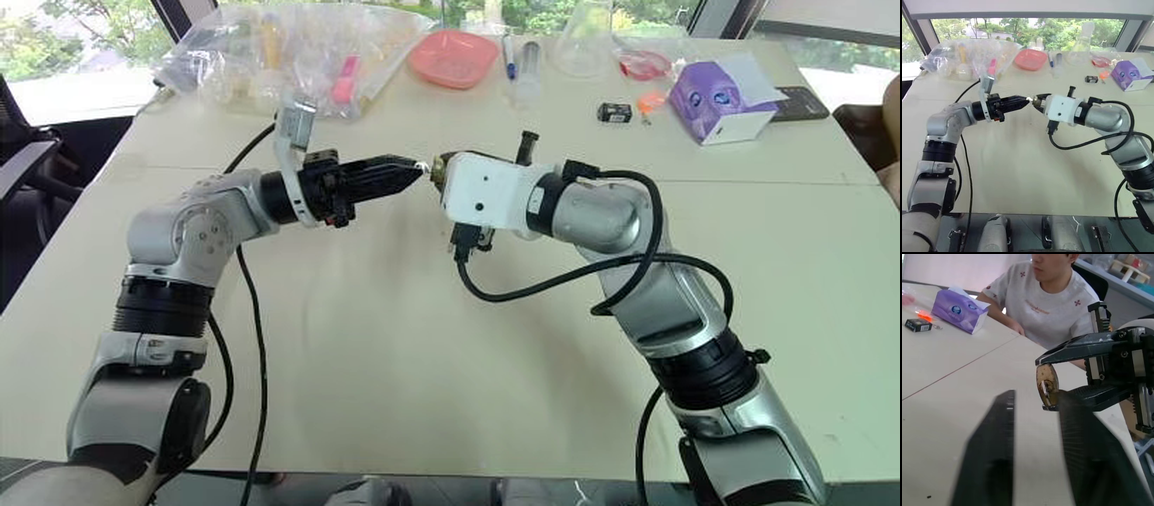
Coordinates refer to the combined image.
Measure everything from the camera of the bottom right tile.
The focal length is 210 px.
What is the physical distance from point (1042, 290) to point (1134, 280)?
97.0 centimetres

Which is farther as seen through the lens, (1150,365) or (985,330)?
(985,330)

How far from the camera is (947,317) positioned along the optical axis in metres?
0.51

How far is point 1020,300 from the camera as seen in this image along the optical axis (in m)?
0.91

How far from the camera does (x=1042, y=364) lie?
0.384ft

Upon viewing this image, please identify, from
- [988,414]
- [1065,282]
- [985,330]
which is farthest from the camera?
[1065,282]

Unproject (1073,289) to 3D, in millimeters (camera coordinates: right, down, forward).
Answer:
(184, -365, 841)

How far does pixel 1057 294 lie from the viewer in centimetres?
85.4

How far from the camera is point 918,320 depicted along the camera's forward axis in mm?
425

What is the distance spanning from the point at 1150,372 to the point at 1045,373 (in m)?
0.08

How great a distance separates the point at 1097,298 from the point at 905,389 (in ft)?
2.73

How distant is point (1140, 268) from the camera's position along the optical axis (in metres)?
1.47

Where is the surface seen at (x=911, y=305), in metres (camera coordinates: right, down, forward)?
(-0.293, -0.187, 0.500)

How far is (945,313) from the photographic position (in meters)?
0.51

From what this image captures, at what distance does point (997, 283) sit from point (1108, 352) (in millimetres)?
930

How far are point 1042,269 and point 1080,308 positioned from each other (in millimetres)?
213

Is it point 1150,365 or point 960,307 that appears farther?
point 960,307

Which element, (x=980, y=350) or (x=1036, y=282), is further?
(x=1036, y=282)

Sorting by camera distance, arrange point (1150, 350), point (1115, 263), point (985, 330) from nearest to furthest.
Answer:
1. point (1150, 350)
2. point (985, 330)
3. point (1115, 263)

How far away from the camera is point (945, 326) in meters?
0.50

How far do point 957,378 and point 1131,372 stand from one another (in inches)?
10.69

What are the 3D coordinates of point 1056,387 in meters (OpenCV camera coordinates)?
(0.016, 0.004, 0.117)

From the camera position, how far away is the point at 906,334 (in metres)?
0.39
